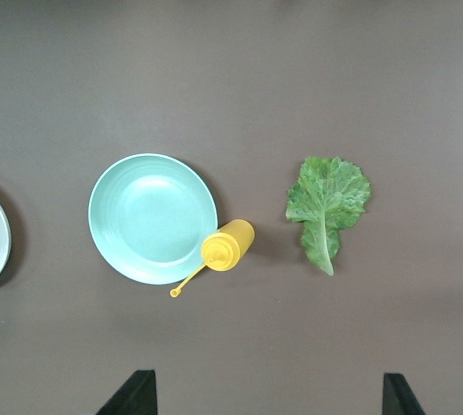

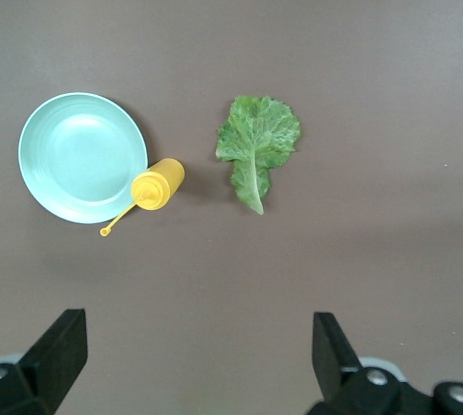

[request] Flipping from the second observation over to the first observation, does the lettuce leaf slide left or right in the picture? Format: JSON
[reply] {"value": "right"}
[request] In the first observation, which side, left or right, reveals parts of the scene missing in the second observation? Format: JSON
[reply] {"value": "left"}
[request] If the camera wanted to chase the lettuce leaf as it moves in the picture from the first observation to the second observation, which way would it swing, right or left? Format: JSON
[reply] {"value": "left"}
